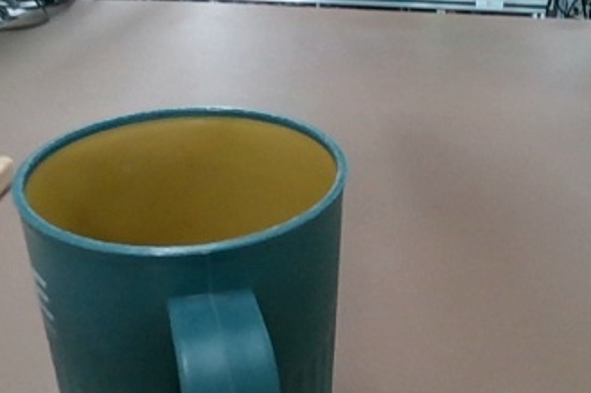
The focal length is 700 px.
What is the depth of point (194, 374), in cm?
12.5
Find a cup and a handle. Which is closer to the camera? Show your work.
Cup: pixel (184, 227), depth ≈ 21.4 cm
Handle: pixel (225, 354), depth ≈ 12.7 cm
Depths: 12.7 < 21.4
Closer: handle
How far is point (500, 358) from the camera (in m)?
0.325
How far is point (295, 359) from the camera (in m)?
0.158
